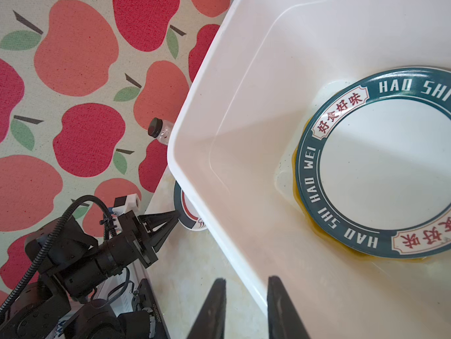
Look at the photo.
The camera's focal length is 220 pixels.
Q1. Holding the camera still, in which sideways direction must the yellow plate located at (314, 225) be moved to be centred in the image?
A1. left

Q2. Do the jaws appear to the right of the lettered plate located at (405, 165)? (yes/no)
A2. no

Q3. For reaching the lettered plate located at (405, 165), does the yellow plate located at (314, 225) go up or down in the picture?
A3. up

